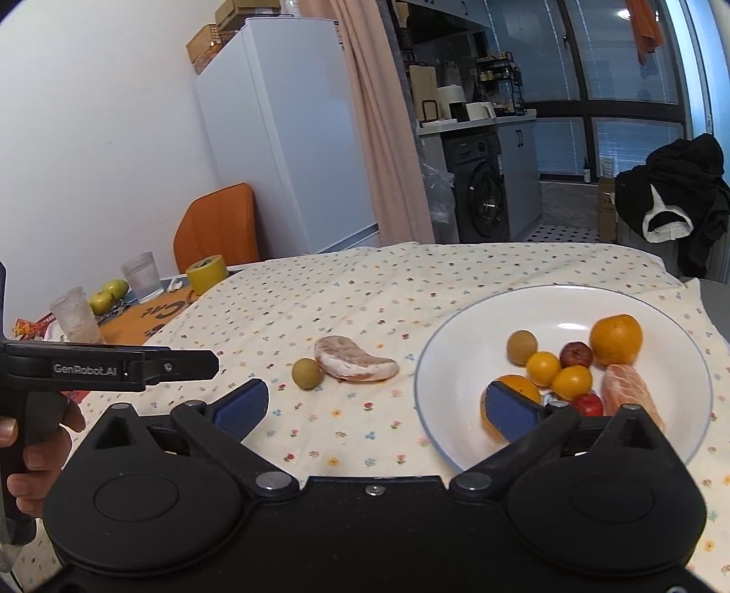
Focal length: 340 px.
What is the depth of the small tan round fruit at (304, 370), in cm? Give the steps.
Real size ≈ 2.7 cm
Opposite edges: (298, 360), (314, 387)
Size in the image = √((314 − 298)² + (387 − 360)²) = 31 px
Distance = focal length × real size ÷ size in the image = 340 × 2.7 ÷ 31 = 29.6 cm
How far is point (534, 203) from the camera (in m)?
2.31
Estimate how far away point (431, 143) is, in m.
1.46
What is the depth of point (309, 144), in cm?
101.5
